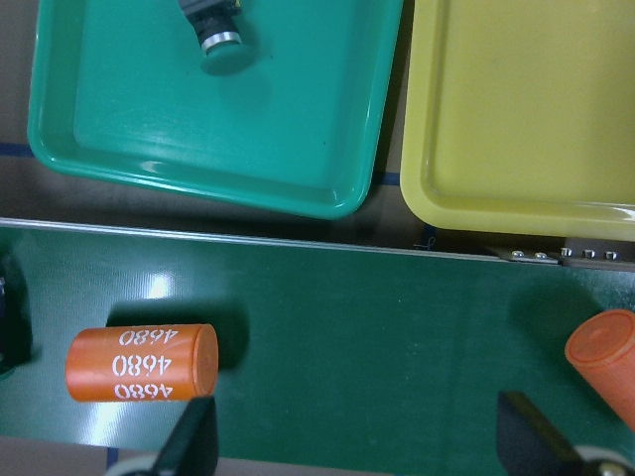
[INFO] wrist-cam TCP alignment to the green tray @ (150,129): 14.2 centimeters to the left / 11.9 centimeters up
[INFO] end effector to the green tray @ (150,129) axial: 20.5 centimeters
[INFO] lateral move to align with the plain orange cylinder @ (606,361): 14.2 centimeters to the right
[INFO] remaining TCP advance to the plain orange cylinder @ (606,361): 8.5 centimeters
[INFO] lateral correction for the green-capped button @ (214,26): Left
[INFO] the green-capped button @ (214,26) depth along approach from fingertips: 17.3 centimeters
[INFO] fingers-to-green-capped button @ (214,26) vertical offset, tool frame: 18.3 centimeters up
